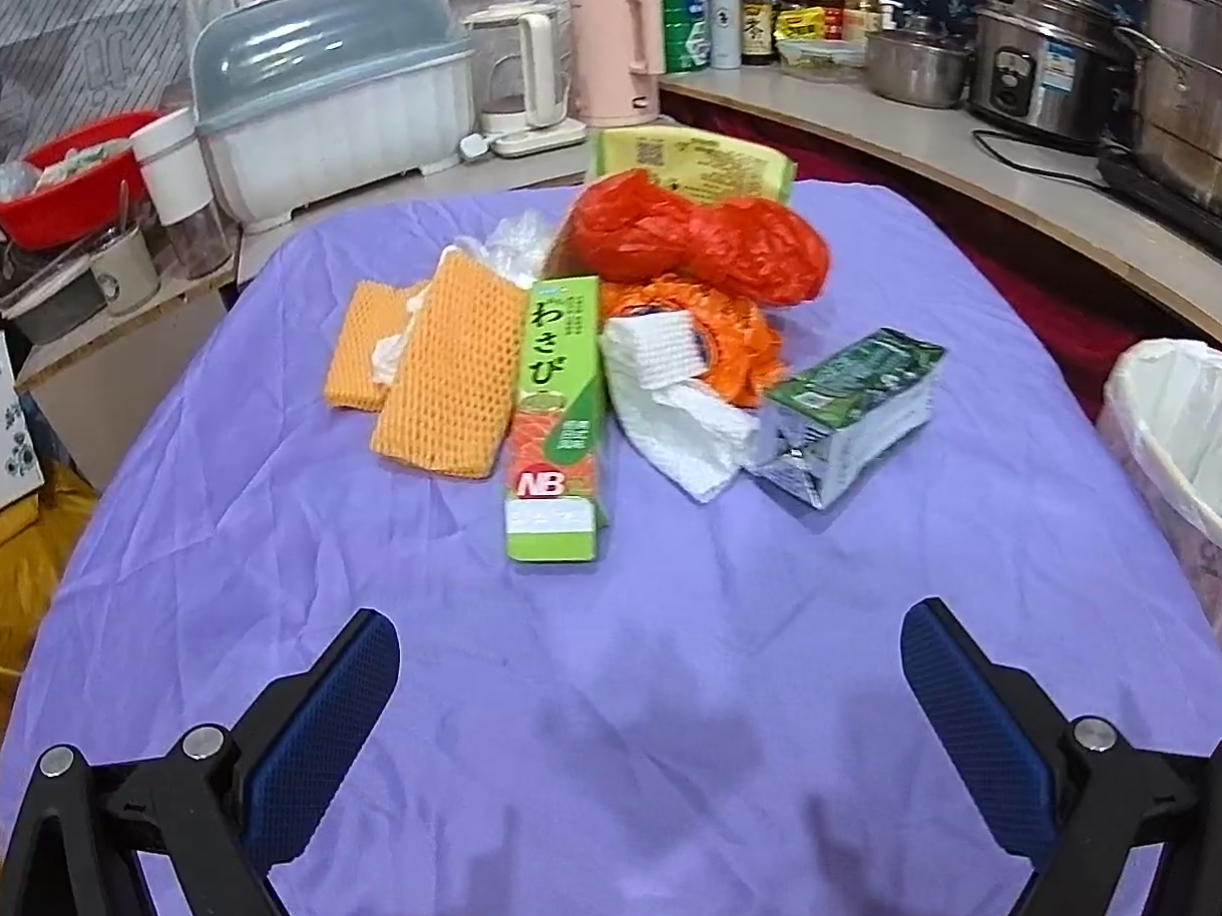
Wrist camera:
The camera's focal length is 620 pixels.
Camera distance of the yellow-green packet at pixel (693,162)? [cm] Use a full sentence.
The range from the camera to the yellow-green packet at pixel (693,162) is 41.1 centimetres.
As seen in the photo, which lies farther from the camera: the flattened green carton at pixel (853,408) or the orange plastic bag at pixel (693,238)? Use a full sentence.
Of the flattened green carton at pixel (853,408) and the orange plastic bag at pixel (693,238), the more remote from the camera is the orange plastic bag.
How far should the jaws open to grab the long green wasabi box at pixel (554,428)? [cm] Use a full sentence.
The long green wasabi box at pixel (554,428) has a width of 4.4 centimetres.
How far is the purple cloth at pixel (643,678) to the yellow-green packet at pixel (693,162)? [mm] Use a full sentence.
As the crow flies, the purple cloth at pixel (643,678) to the yellow-green packet at pixel (693,162) is 342 millimetres.
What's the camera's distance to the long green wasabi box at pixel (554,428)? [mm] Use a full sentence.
The range from the camera to the long green wasabi box at pixel (554,428) is 286 millimetres.
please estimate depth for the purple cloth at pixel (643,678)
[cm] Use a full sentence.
In this image, the depth of the purple cloth at pixel (643,678) is roughly 22.9 centimetres.
